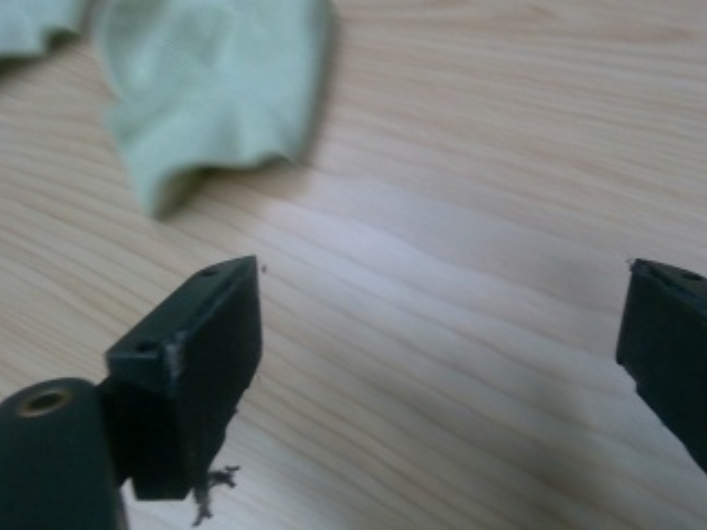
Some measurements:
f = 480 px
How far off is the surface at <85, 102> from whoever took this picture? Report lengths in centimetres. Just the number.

21.6

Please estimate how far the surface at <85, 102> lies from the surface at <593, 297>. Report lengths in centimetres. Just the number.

21.7

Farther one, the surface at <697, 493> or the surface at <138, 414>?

surface at <697, 493>

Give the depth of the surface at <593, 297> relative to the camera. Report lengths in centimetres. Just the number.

12.8

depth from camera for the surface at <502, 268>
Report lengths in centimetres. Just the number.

13.8

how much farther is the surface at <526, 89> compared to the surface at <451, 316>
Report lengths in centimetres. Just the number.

3.2

